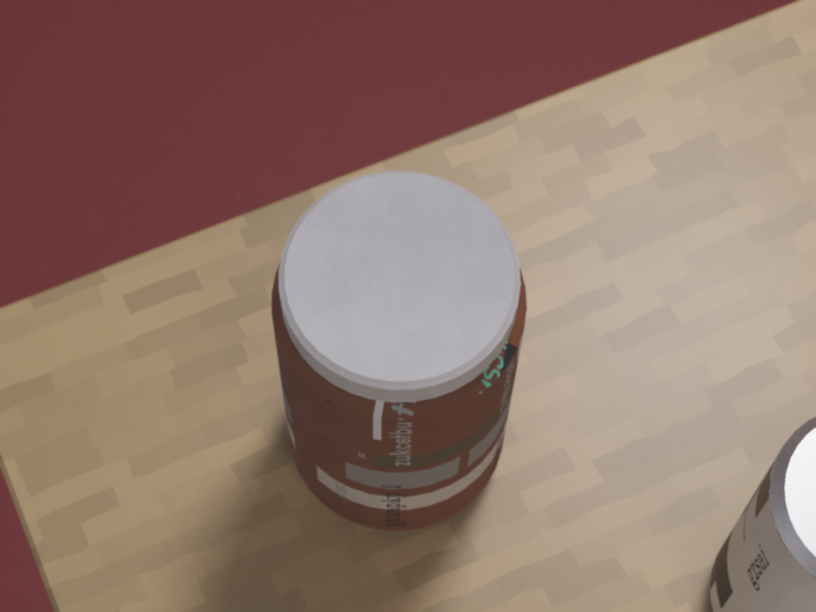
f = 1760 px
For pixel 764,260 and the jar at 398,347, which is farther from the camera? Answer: pixel 764,260
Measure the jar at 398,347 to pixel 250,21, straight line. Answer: approx. 49.3 inches
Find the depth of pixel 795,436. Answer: approx. 22.5 inches
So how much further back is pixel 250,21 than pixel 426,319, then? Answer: approx. 47.4 inches
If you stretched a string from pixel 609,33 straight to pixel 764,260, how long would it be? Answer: approx. 41.8 inches
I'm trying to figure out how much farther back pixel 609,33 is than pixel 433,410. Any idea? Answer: approx. 47.1 inches
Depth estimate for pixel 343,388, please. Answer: approx. 22.1 inches
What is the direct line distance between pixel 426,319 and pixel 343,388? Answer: approx. 1.4 inches
